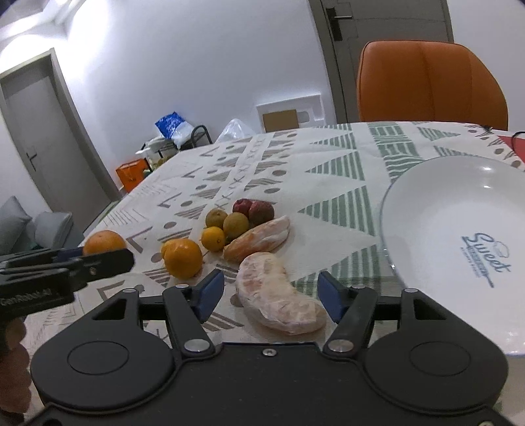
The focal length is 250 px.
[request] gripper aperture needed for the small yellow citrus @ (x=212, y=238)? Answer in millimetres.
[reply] I'd say 25 millimetres.
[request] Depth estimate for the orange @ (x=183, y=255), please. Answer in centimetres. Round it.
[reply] The orange @ (x=183, y=255) sits about 21 centimetres away.
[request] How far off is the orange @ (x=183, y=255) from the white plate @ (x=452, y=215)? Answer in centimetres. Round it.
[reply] My estimate is 25 centimetres.
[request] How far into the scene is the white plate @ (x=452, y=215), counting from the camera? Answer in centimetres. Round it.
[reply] 18 centimetres.
